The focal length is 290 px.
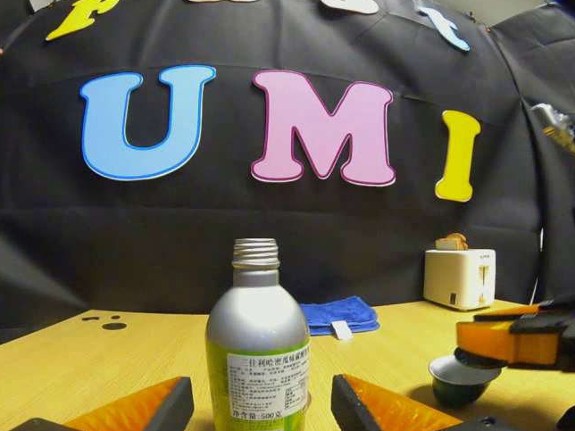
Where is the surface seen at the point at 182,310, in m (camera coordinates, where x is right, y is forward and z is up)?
(-0.234, 0.581, -0.236)

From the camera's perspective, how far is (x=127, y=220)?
56.2 centimetres

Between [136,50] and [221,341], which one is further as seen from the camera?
[136,50]

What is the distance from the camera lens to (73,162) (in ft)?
1.768

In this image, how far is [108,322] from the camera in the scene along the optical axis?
49.2 centimetres

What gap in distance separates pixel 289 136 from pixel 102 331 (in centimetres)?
60.5

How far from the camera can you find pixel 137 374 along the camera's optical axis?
28.0cm

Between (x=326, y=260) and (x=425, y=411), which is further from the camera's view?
(x=326, y=260)

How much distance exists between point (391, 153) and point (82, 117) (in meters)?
0.767

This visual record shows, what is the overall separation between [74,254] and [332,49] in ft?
2.876

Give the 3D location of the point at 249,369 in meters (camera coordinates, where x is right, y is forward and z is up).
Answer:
(-0.019, 0.128, -0.089)

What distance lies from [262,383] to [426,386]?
0.794ft

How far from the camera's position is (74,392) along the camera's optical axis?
20.1 cm

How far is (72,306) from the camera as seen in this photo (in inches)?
20.51

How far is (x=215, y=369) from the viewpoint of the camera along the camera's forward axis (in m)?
0.136

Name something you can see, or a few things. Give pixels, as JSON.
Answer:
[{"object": "dark teacup", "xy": [458, 381]}]

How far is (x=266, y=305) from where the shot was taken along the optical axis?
0.145 m

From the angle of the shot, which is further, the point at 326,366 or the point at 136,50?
the point at 136,50
